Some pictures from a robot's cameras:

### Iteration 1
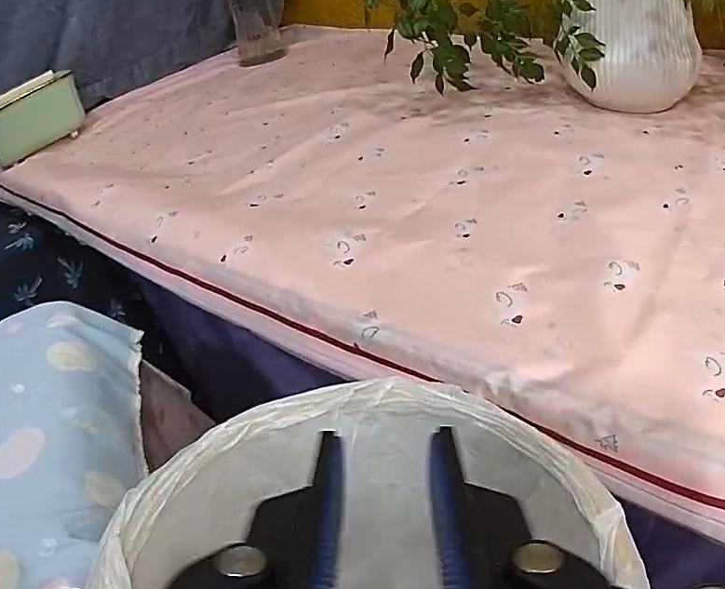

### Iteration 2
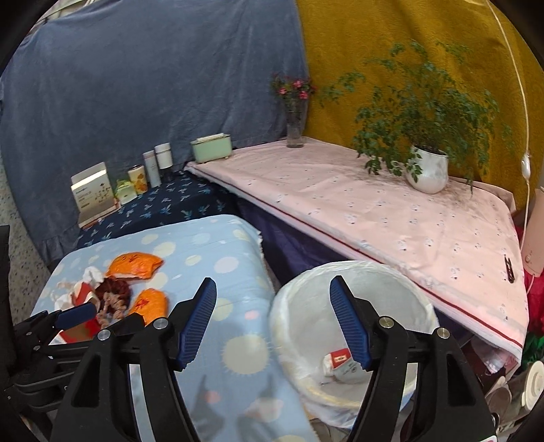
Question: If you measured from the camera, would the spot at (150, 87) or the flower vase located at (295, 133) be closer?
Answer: The spot at (150, 87)

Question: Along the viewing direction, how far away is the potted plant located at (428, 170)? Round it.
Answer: 49 centimetres

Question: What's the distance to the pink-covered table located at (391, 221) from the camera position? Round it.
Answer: 42 centimetres

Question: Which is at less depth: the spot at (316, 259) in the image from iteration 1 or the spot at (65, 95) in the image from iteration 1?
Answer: The spot at (316, 259) in the image from iteration 1

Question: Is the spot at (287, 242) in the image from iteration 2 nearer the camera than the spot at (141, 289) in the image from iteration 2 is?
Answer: No

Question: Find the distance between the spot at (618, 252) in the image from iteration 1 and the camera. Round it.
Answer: 34 centimetres

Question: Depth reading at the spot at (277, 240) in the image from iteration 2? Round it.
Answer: 85 centimetres

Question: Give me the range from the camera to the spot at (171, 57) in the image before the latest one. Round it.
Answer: 113 centimetres

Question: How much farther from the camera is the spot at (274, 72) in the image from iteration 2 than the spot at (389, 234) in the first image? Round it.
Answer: 57 centimetres

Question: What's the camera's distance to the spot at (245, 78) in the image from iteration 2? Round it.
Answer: 94 centimetres

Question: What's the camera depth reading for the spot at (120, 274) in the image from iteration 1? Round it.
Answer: 88 centimetres

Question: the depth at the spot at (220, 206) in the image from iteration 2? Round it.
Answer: 90 centimetres

